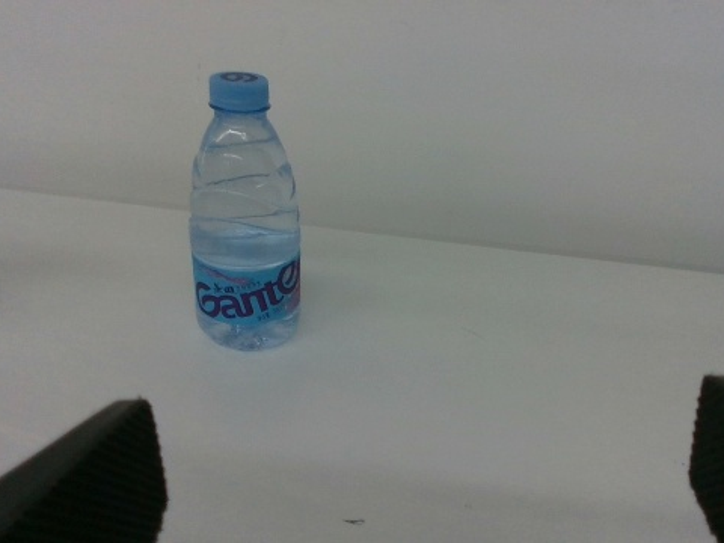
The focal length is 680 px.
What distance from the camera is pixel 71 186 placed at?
0.678 meters

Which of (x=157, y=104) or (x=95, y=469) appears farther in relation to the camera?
(x=157, y=104)

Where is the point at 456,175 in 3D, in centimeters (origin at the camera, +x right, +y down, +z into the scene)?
(8.7, -8.8, 62.2)

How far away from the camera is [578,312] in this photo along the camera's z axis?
20.28 inches

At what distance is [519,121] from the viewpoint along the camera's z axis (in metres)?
0.591

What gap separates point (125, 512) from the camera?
0.112 metres

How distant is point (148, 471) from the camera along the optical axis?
0.390ft

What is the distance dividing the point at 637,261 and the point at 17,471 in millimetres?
625

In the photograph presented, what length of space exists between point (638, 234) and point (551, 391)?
26.6 centimetres

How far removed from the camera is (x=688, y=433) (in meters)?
0.401

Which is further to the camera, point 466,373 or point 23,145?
point 23,145

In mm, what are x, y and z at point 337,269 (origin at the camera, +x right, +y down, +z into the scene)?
(-20, -2, 548)

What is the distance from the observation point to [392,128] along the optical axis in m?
0.609

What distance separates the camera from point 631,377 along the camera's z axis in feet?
1.463

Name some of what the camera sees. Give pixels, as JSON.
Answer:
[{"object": "water bottle", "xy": [245, 219]}]

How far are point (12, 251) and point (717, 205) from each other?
1.935ft

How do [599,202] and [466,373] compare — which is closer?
[466,373]

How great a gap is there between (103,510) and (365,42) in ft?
1.730
